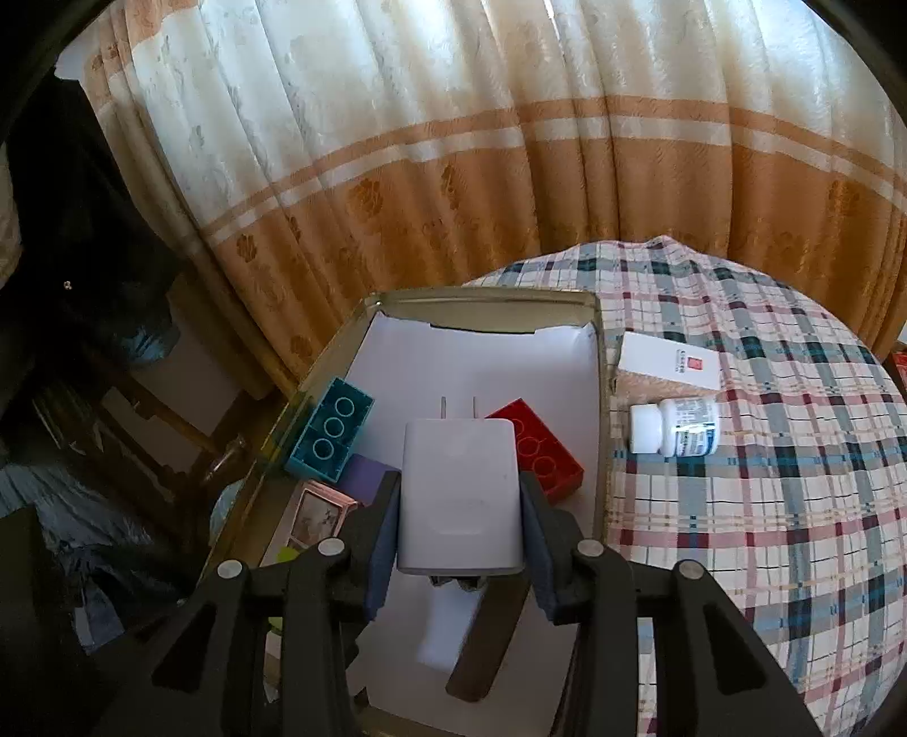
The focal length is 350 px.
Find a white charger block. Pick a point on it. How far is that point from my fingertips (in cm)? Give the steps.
Where the fingertips would meet: at (460, 486), depth ≈ 12.9 cm
White charger block: at (461, 525), depth ≈ 10.2 cm
Ahead = object depth - fingertip depth = 10.2 - 12.9 = -2.7 cm
Right of the fingertips ≈ 0.0 cm
Down from the fingertips ≈ 0.5 cm
Distance = sqrt(ahead^2 + right^2 + down^2) = sqrt((-2.7)^2 + 0.0^2 + 0.5^2) = 2.7 cm
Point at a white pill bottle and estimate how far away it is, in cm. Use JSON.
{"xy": [678, 428], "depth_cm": 16.7}
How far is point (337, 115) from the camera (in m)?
0.450
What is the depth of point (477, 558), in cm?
9.8
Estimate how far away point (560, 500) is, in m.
0.179
